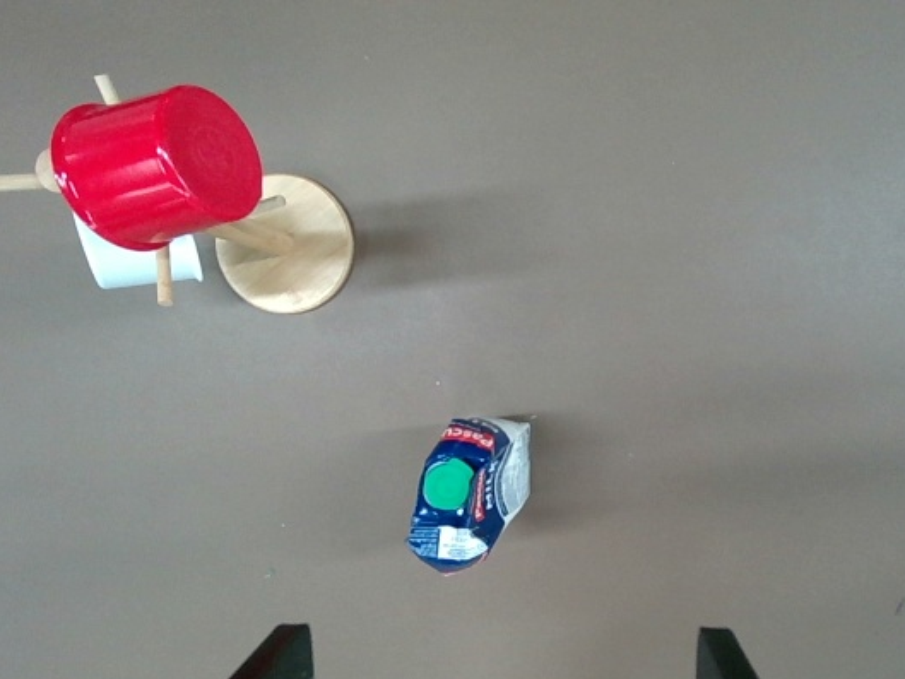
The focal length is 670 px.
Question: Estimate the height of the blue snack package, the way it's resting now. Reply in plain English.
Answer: Its top is 19.3 cm up.

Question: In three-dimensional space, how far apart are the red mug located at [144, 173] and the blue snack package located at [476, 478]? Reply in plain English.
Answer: Straight line: 25.7 cm.

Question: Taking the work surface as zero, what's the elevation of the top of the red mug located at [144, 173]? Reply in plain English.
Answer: It reaches 31.1 cm.

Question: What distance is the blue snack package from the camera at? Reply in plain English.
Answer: Depth: 45.6 cm.

